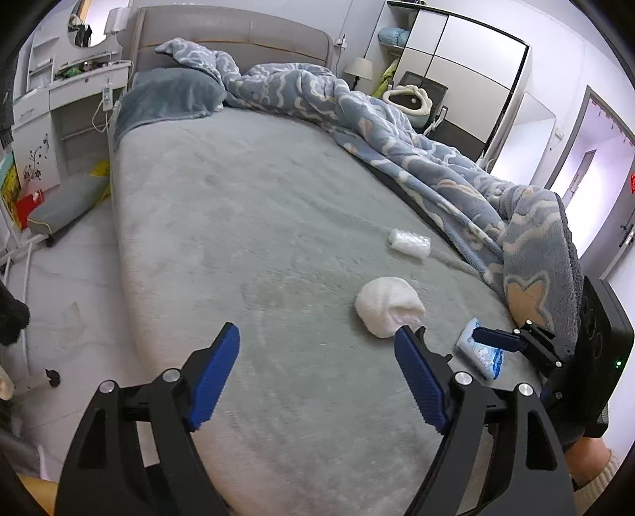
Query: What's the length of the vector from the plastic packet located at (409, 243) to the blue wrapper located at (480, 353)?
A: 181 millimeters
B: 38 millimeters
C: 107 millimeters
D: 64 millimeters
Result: A
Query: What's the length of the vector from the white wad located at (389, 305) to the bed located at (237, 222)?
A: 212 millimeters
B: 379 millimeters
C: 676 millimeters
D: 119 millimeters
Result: A
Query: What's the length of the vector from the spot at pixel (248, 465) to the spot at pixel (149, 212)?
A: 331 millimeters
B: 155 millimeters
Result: A
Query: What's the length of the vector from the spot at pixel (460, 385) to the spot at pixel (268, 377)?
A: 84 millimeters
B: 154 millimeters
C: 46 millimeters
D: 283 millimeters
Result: B
